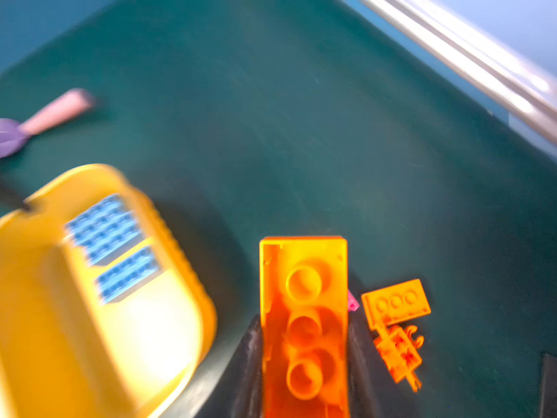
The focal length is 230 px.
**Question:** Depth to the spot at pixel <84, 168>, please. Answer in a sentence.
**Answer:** That's 281 mm.

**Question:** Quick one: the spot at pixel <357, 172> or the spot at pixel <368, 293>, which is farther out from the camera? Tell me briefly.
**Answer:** The spot at pixel <357, 172>, I'd say.

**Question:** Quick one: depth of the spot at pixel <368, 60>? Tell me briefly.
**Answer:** 338 mm from the camera.

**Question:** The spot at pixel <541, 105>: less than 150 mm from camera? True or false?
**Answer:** False.

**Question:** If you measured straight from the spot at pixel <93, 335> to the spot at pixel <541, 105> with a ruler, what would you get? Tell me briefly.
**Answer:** 551 mm or so.

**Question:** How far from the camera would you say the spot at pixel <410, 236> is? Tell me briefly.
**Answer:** Somewhere near 269 mm.

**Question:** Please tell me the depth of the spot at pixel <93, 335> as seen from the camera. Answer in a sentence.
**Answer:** It's 296 mm away.

